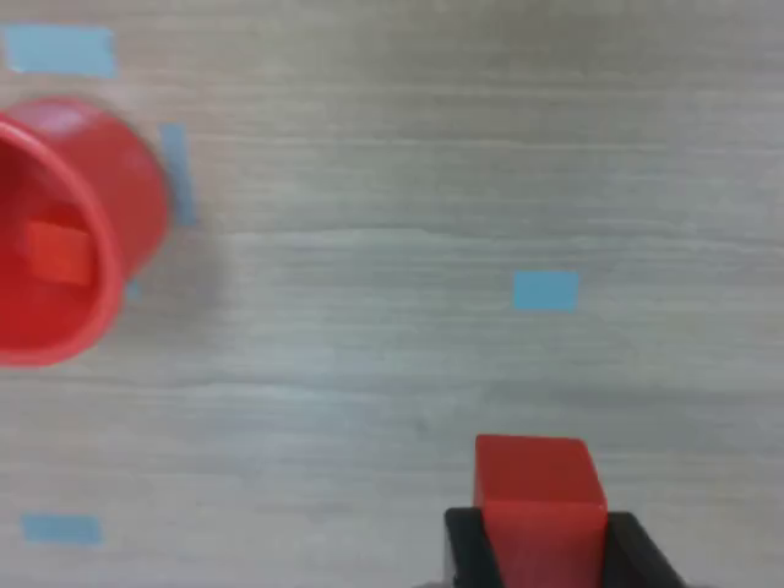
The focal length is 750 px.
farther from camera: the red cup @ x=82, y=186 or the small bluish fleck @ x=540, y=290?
Of the red cup @ x=82, y=186 and the small bluish fleck @ x=540, y=290, the camera is farther from the small bluish fleck.
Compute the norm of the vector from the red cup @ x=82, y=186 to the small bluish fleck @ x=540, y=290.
The estimated distance from the small bluish fleck @ x=540, y=290 to the red cup @ x=82, y=186 is 0.190 m.
